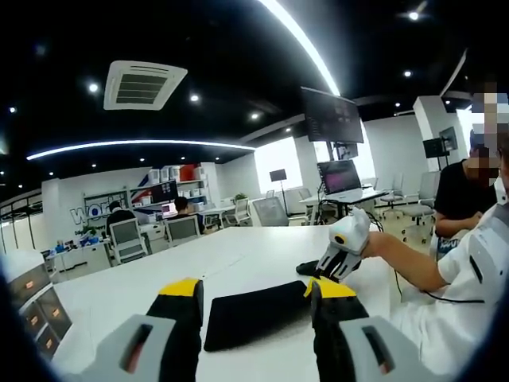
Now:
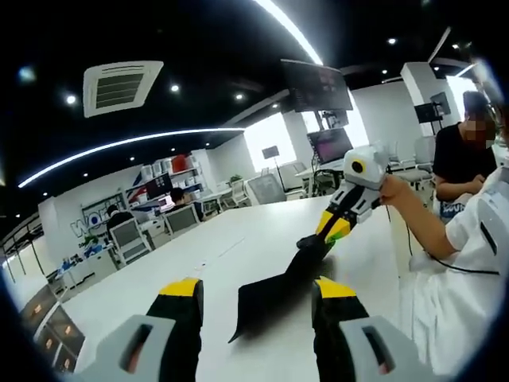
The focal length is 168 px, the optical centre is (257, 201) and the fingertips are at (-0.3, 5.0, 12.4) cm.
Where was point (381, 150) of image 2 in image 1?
[386, 183]
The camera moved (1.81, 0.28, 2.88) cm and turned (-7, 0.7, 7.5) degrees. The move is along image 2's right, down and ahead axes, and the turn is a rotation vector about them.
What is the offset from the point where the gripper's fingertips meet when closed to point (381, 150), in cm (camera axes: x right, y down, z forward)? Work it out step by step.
In image 1: (386, 183)
Lens distortion: too large to triangulate
Estimated depth ≈ 21.4 cm
Right of the camera ≈ 20.6 cm
Down from the camera ≈ -8.5 cm
Offset = (right, down, depth) - fingertips = (20.6, -8.5, 21.4) - (-0.3, 5.0, 12.4) = (20.9, -13.5, 9.0) cm
If I closed now, would that point be between the fingertips? no
